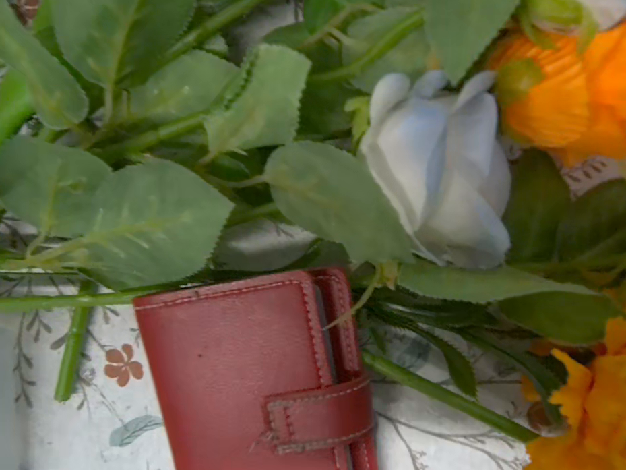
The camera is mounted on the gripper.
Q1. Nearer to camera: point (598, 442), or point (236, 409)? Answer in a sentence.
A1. Looking at point (598, 442) and point (236, 409), the camera sits closer to point (598, 442).

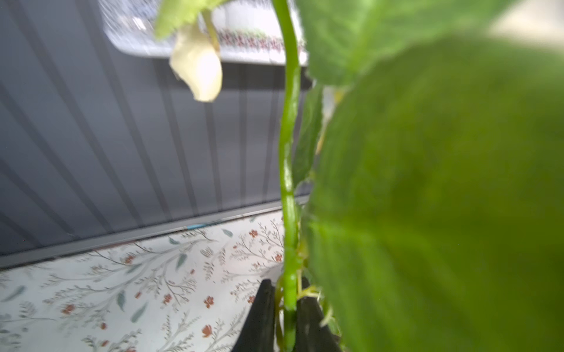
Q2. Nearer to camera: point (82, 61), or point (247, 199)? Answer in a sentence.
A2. Looking at point (82, 61) and point (247, 199), the camera sits closer to point (82, 61).

